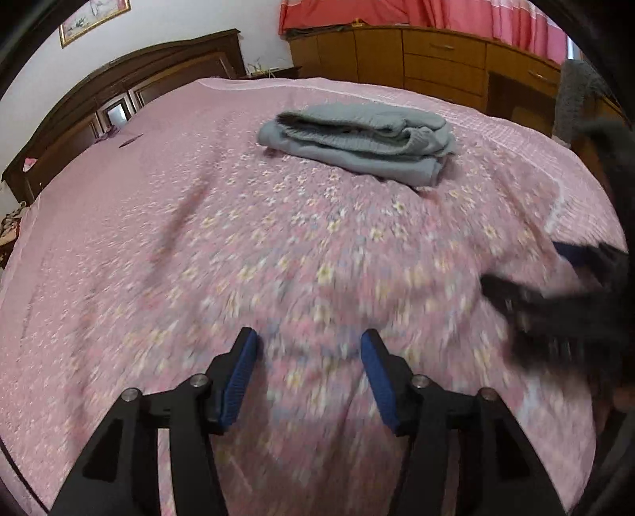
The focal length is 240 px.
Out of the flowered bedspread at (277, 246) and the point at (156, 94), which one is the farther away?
The point at (156, 94), I'd say.
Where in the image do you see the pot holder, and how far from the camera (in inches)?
I can't see the pot holder here.
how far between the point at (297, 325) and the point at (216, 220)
I get 6.5 in.
